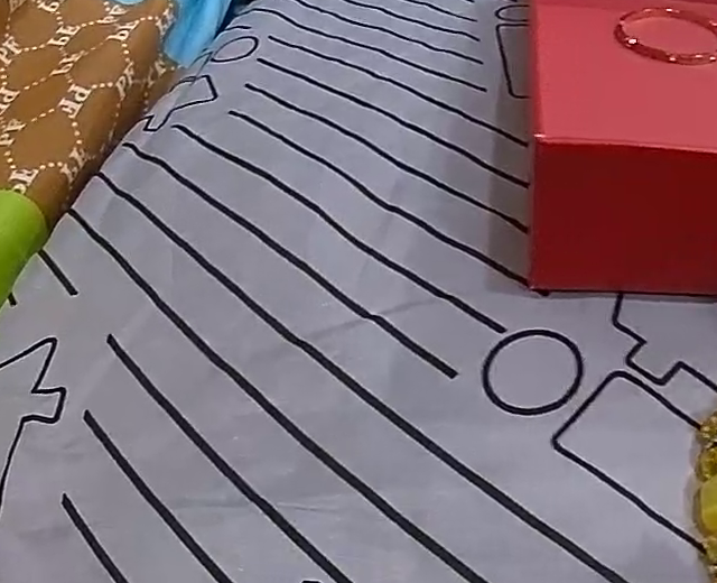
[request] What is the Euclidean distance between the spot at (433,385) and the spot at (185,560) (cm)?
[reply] 7 cm.
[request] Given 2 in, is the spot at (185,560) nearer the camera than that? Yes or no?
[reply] No.
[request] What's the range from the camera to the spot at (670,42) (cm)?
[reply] 29 cm.
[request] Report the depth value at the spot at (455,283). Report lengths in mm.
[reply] 193 mm.
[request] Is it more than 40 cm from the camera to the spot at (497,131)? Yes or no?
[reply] No.
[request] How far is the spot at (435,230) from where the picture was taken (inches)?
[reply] 8 in.
